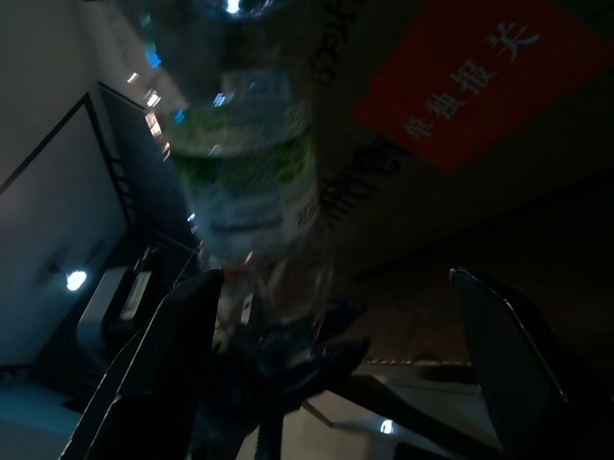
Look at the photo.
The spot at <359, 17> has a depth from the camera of 0.142m.
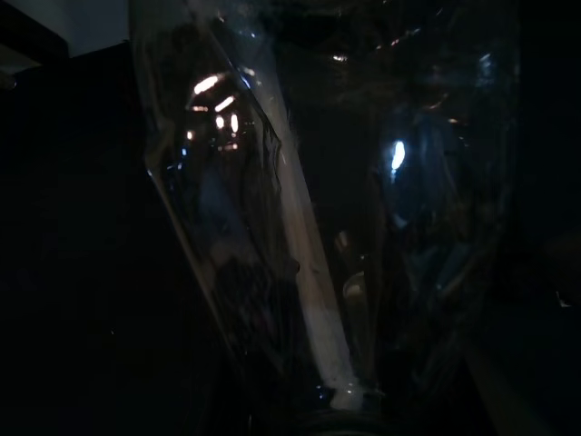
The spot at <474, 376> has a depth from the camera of 0.068m.
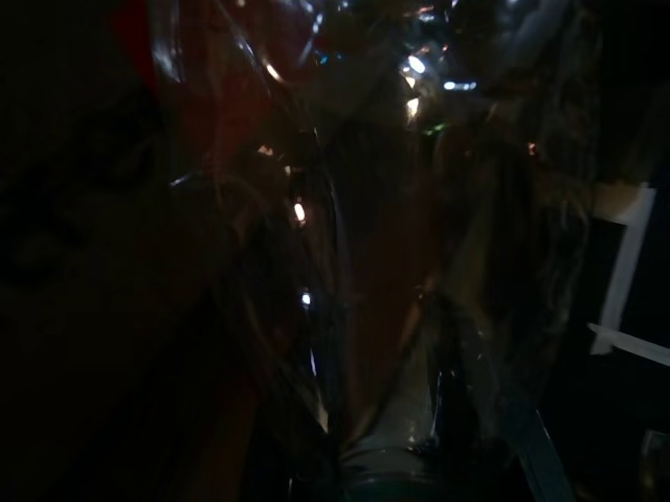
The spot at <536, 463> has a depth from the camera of 0.068m.
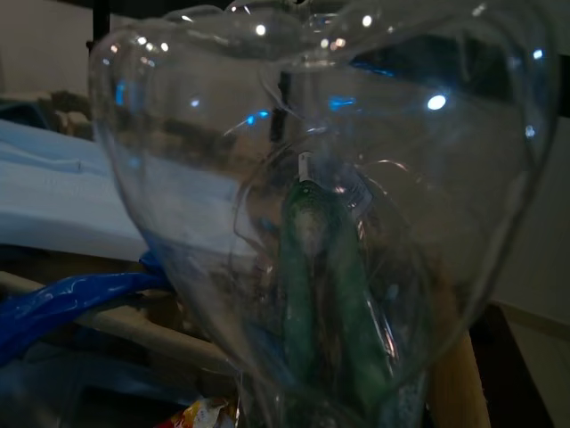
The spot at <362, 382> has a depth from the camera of 0.086m.
